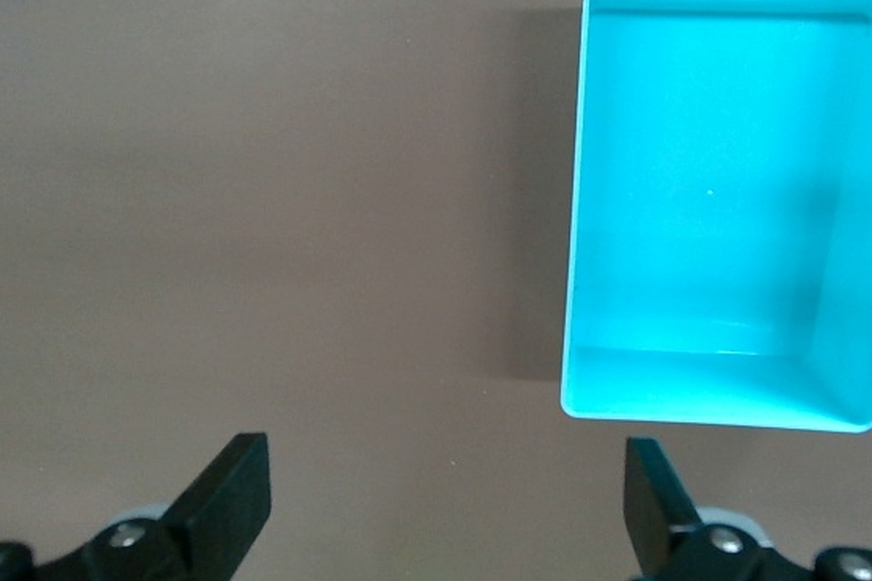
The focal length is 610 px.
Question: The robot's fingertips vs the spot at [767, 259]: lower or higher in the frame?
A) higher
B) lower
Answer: B) lower

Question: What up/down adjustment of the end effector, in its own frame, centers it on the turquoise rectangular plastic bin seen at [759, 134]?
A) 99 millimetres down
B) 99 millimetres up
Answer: B) 99 millimetres up

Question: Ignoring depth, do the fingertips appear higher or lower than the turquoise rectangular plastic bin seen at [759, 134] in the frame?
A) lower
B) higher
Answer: A) lower

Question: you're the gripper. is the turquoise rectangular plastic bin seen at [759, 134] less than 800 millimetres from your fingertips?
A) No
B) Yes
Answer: B) Yes

